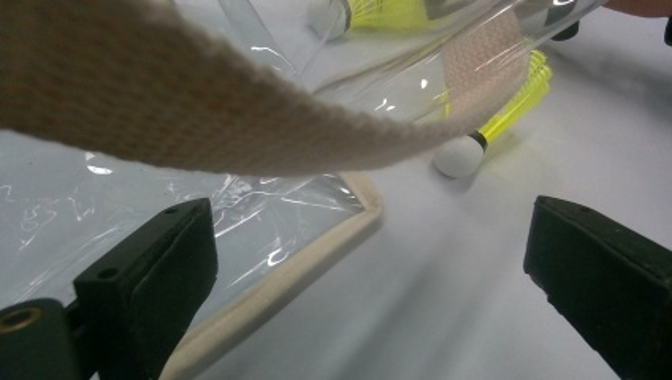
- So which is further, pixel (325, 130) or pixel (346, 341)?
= pixel (346, 341)
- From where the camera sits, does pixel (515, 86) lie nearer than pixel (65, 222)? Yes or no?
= yes
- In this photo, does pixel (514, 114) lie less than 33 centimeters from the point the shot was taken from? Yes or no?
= yes
